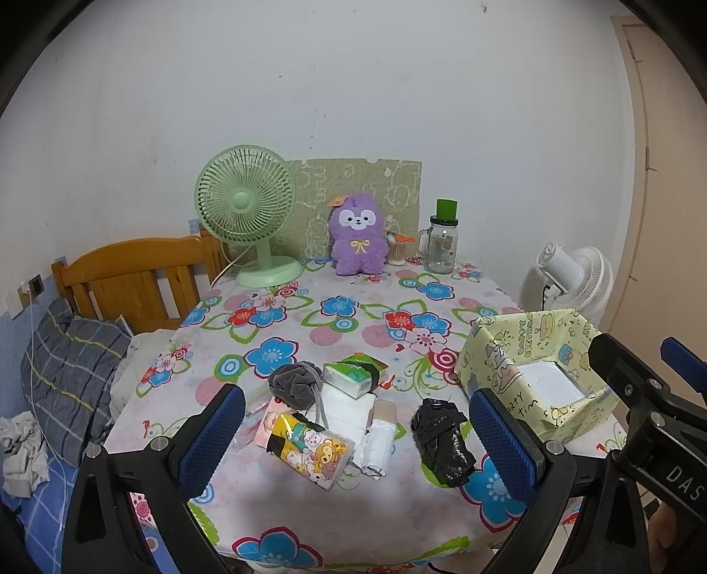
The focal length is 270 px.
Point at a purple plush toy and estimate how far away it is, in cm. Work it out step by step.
Pixel: (359, 247)
Opposite edges: (333, 238), (383, 232)
Size in the image = √((383 - 333)² + (238 - 232)²) = 50 px
Physical size ≈ 12.5 cm
Depth = focal length × physical size / size in the image = 270 × 12.5 / 50 = 67.5 cm
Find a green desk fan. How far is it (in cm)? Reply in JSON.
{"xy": [246, 190], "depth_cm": 45.6}
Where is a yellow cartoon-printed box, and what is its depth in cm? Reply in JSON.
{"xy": [526, 339], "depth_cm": 31.5}
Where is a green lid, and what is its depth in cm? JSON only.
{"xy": [445, 206], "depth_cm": 59.5}
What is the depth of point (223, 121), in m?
0.549
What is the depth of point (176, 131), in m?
0.533
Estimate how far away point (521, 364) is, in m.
0.333
